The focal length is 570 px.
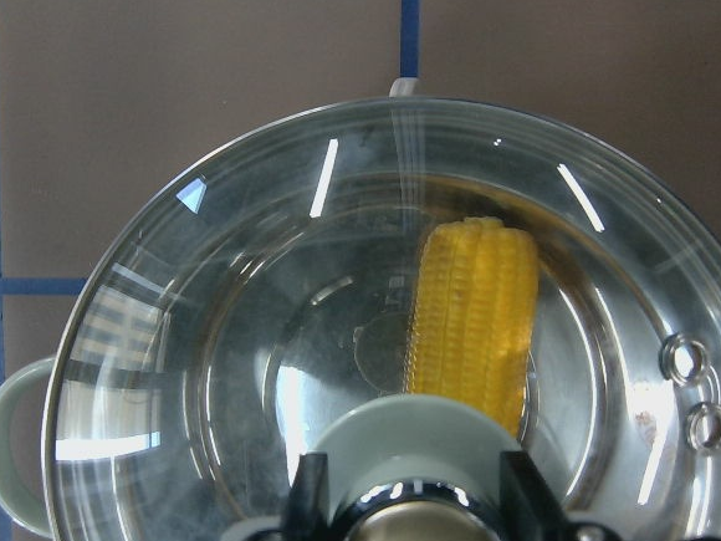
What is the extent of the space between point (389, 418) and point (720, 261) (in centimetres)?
11.6

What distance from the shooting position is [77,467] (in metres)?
0.196

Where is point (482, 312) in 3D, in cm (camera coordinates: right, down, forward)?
(4.8, 1.7, 22.5)

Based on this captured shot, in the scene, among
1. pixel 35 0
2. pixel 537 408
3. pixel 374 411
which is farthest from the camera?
pixel 35 0

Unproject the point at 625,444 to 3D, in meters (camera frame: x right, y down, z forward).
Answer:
(0.106, 0.070, 0.228)

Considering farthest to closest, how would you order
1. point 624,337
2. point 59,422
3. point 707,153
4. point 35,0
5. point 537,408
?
point 35,0 > point 707,153 > point 537,408 > point 624,337 > point 59,422

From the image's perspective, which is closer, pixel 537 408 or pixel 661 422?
pixel 661 422

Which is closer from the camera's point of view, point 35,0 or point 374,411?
point 374,411

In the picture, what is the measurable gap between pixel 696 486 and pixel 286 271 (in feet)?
0.578

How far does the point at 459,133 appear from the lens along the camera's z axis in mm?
194

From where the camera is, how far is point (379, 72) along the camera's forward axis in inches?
12.42

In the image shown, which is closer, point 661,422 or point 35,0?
point 661,422

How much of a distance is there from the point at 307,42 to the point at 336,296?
0.145 metres

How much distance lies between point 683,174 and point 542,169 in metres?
0.160

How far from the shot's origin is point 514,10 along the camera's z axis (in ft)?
1.011

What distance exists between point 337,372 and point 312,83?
158 mm

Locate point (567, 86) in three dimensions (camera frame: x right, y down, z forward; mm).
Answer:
(112, -100, 309)

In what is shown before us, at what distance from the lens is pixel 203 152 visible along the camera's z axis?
12.80 inches

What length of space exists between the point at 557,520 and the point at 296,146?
0.132 metres

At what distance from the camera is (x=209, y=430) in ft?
0.812

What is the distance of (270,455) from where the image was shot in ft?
0.885

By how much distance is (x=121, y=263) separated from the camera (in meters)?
0.186

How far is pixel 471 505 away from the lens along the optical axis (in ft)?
0.417
